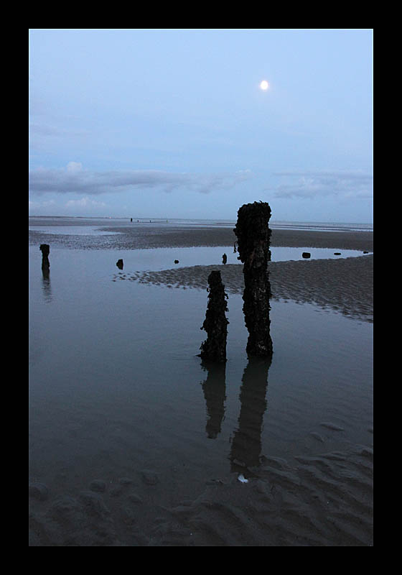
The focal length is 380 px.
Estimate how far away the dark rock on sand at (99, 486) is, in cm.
562.5
